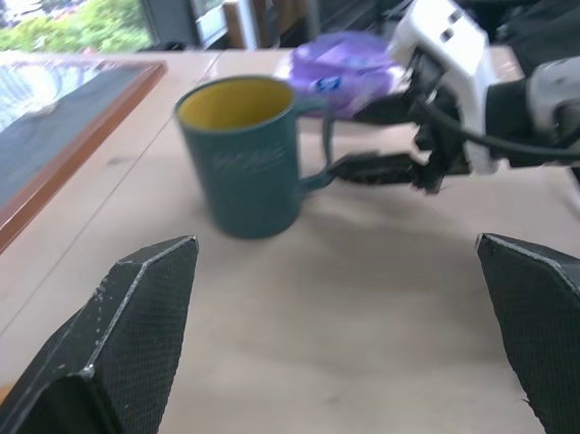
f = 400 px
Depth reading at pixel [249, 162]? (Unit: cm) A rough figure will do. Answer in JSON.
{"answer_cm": 27}
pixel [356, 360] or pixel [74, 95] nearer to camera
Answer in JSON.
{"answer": "pixel [356, 360]"}
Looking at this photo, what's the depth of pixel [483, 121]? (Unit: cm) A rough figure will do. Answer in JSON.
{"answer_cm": 24}
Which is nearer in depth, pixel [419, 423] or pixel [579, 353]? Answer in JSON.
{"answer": "pixel [579, 353]"}
